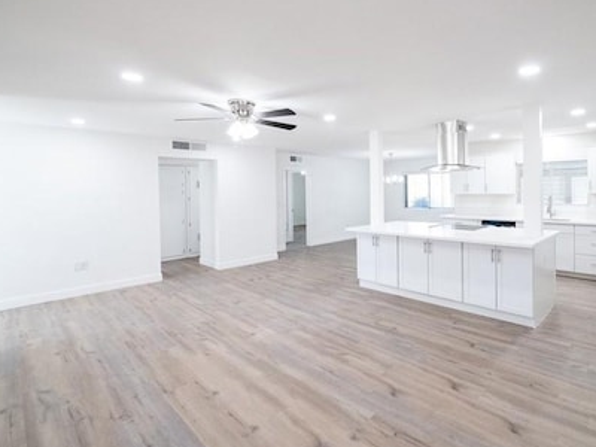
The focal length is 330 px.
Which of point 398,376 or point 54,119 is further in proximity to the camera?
point 54,119

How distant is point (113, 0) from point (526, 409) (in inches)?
138

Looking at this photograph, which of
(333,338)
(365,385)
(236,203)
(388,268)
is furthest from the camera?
(236,203)

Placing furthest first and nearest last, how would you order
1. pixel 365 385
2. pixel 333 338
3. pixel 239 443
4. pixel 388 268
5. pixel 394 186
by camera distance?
pixel 394 186, pixel 388 268, pixel 333 338, pixel 365 385, pixel 239 443

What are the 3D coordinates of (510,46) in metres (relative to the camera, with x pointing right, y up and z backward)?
(1.51, 1.25, -2.00)

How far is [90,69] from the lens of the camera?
116 inches

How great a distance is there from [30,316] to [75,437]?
128 inches

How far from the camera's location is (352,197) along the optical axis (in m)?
10.4

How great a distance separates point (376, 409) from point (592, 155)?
5.59 metres

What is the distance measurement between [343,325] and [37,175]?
491 centimetres

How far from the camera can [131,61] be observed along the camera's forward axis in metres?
2.70

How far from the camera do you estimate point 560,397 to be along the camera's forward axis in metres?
2.20

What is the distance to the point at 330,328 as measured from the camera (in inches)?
150

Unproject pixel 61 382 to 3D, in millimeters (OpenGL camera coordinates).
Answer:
(-1838, -1256, -3300)

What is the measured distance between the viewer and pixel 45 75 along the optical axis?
3.14 metres

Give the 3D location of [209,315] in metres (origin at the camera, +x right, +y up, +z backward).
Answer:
(-1.01, -1.11, -4.60)

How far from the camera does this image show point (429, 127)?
16.4 ft

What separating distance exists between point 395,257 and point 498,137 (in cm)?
369

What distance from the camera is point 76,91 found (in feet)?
11.8

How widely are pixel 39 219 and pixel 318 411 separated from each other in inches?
203

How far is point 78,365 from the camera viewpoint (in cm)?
356

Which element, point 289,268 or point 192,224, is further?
point 192,224

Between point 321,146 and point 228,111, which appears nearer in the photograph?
point 228,111
